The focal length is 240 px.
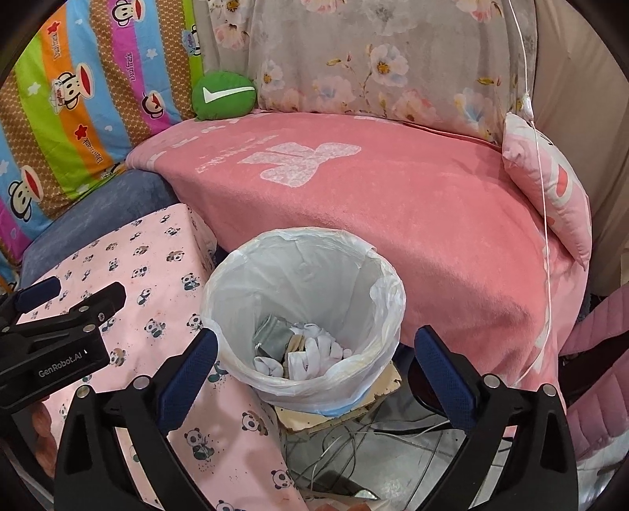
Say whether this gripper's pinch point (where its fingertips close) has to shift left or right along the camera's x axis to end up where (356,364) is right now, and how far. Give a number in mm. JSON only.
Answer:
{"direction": "right", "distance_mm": 38}

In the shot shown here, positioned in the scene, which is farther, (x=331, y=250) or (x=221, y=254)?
(x=221, y=254)

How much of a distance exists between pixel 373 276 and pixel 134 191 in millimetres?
810

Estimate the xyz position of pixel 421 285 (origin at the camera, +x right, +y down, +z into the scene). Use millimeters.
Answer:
(151, 30, 326)

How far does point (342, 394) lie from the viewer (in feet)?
0.843

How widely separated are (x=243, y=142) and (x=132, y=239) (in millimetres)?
434

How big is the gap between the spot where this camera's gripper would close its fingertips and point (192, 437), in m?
0.189

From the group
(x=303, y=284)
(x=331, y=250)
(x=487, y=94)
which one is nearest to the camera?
(x=331, y=250)

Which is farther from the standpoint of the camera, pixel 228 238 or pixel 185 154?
pixel 185 154

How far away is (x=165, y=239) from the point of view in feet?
1.308

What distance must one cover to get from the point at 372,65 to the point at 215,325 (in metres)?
0.940

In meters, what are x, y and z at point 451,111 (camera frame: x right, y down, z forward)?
(0.466, -0.525, 0.620)

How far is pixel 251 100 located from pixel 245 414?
1315 millimetres

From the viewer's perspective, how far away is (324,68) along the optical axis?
0.748 metres

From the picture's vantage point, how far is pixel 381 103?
2.507ft

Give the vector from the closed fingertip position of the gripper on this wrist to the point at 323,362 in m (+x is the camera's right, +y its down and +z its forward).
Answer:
(0.012, 0.138, 0.282)

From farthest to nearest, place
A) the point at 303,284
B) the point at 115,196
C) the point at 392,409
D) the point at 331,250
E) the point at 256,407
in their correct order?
the point at 392,409
the point at 115,196
the point at 303,284
the point at 331,250
the point at 256,407

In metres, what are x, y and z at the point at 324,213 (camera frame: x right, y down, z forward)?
(0.014, -0.079, 0.374)

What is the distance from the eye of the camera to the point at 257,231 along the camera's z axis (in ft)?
1.588

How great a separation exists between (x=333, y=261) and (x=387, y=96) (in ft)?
2.442

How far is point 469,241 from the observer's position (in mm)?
314

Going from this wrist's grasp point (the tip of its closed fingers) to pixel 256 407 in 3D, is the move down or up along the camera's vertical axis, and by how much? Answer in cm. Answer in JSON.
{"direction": "down", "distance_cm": 11.9}

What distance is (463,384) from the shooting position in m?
0.067

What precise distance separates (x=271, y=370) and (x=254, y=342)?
0.059 m

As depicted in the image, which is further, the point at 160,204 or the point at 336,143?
the point at 160,204

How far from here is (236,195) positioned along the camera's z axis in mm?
460

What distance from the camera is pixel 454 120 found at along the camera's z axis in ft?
2.093
